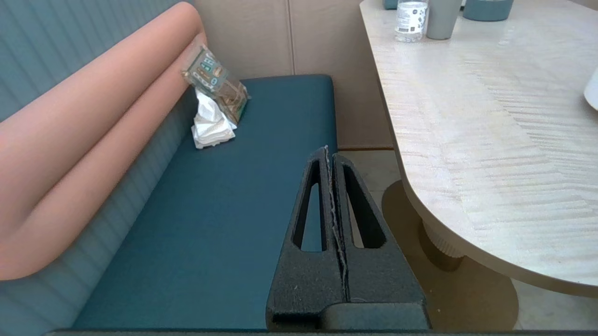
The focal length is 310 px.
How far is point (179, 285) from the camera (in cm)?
61.4
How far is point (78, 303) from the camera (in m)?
0.590
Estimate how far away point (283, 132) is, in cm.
101.6
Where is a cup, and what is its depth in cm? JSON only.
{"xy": [437, 28], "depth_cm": 75.0}
